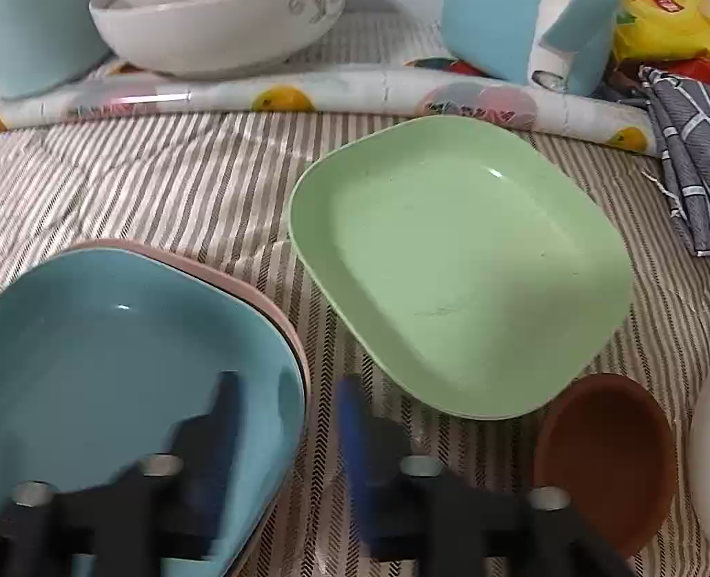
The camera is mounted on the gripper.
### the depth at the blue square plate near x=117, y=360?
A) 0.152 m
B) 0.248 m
A) 0.152 m

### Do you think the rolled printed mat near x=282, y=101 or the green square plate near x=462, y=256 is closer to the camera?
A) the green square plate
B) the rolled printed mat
A) the green square plate

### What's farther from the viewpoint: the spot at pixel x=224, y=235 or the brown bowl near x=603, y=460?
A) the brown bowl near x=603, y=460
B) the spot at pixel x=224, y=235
B) the spot at pixel x=224, y=235

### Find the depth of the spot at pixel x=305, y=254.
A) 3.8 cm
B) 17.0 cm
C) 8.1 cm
B) 17.0 cm

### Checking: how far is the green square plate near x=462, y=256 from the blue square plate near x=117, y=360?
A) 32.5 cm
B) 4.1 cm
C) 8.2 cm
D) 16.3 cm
D) 16.3 cm

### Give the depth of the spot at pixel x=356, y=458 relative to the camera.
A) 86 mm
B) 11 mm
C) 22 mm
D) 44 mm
A) 86 mm

